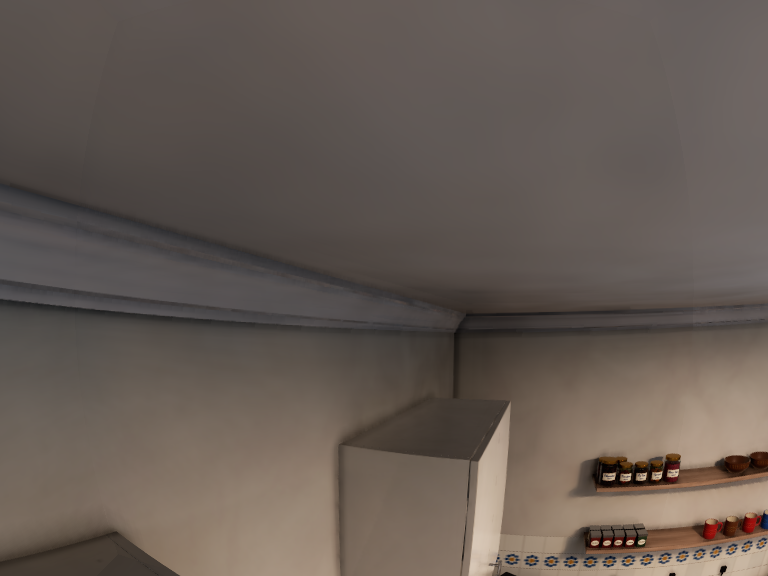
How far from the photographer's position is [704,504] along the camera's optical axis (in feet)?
4.401

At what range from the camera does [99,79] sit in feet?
0.416

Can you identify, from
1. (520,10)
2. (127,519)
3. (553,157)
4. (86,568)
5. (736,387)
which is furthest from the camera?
(736,387)

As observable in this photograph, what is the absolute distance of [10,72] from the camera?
100 millimetres

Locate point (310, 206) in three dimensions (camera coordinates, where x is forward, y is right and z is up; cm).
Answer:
(32.5, -6.2, 6.9)

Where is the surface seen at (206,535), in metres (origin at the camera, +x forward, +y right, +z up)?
(0.480, -0.273, -0.381)

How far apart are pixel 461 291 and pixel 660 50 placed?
84.7 centimetres

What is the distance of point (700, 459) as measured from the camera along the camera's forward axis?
1.402m

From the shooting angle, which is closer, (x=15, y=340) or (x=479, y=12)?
(x=479, y=12)

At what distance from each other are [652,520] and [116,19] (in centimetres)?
238.9

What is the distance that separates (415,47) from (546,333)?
189.2 centimetres

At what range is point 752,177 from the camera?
18.8 cm

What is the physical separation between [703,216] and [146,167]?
0.469 metres

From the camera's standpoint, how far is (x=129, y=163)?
217 mm

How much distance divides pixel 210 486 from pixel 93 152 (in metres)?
0.506

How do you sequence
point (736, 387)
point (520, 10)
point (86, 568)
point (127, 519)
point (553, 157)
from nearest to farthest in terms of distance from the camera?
point (520, 10) < point (553, 157) < point (86, 568) < point (127, 519) < point (736, 387)

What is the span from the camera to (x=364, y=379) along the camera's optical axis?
1019 mm

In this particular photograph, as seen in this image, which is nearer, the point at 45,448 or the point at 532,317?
the point at 45,448

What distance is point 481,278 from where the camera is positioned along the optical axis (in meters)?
0.723

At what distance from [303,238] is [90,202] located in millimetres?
234

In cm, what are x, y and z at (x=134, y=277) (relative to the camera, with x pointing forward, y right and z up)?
(39.3, -28.9, 1.2)

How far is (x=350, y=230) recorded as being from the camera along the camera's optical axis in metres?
0.402
